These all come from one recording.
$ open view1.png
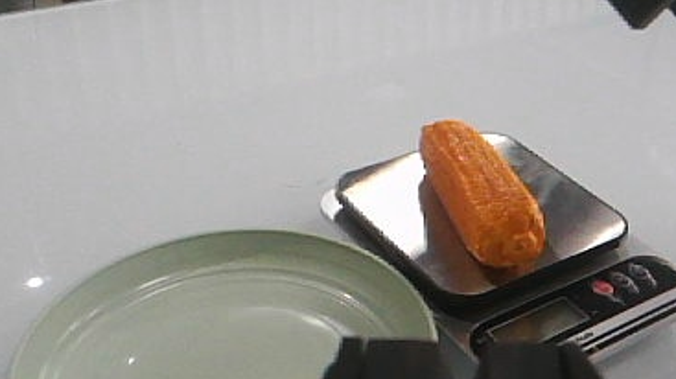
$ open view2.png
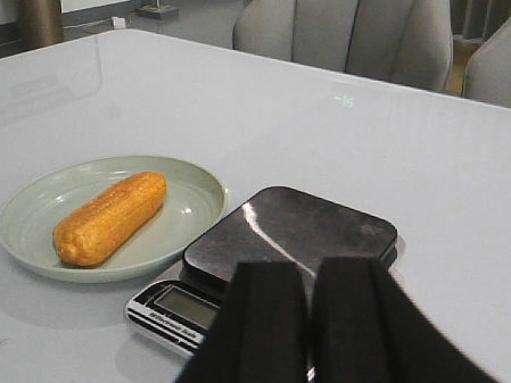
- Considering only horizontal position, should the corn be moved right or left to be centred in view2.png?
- right
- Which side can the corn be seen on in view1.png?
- right
